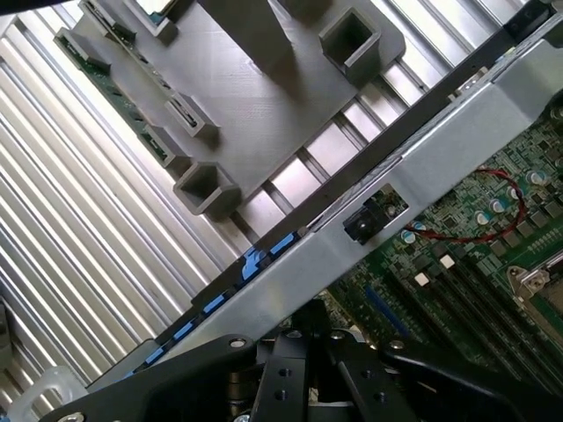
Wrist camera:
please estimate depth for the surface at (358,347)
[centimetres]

Approximately 10.3 centimeters.

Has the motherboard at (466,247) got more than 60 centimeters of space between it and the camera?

No.

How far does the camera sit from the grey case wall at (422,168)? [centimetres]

Approximately 10.3 centimeters.

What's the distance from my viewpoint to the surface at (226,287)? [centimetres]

Approximately 29.4 centimeters.

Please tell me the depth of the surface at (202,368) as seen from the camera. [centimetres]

Approximately 9.2 centimeters.

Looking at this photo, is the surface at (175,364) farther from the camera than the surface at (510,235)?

No.

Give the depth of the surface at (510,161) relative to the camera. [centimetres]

Approximately 23.1 centimeters.

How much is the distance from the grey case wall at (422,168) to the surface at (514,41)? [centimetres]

Approximately 19.1 centimeters.

